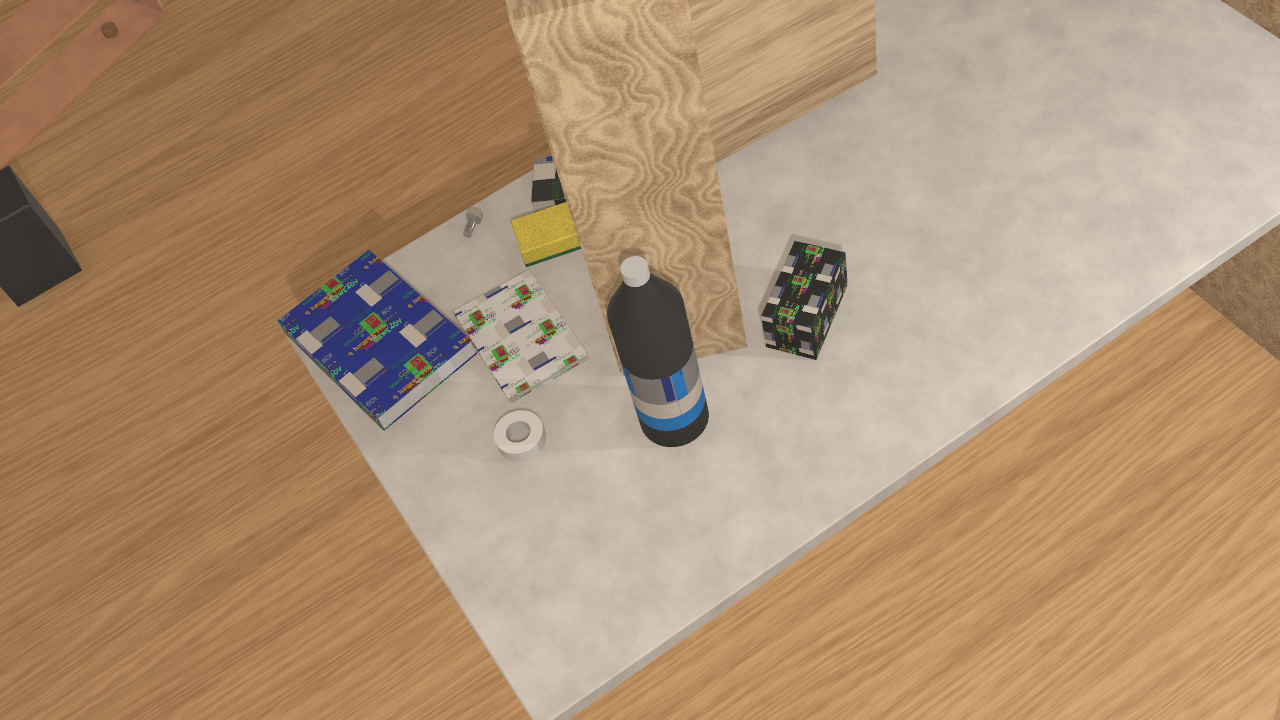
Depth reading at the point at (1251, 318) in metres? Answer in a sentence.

The point at (1251, 318) sits about 2.35m away.

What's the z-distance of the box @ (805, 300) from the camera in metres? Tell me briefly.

1.73m or so.

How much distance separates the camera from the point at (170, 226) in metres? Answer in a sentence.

The camera is 2.94m from the point at (170, 226).

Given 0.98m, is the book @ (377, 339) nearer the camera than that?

No

